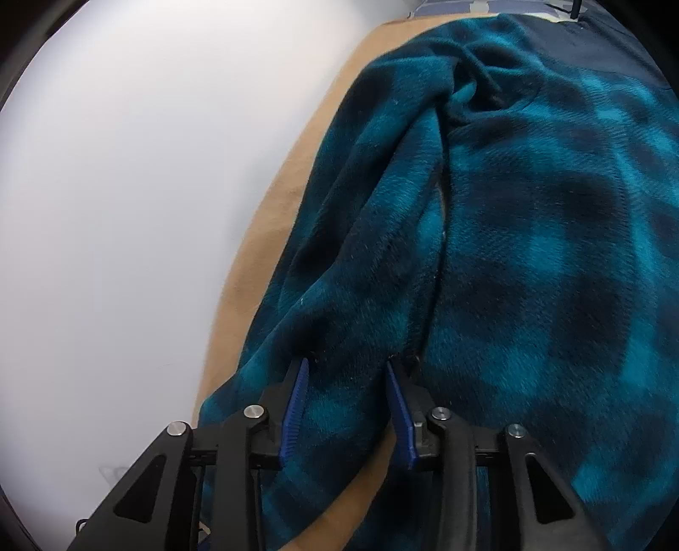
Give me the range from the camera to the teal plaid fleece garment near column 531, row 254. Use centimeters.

~9.5 centimeters

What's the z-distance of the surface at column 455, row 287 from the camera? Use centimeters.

~11.4 centimeters

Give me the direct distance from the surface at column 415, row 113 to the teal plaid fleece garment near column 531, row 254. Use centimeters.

~9.7 centimeters

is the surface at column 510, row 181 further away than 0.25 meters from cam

No

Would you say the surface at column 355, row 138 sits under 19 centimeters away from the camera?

Yes

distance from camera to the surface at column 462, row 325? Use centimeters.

~10.9 centimeters

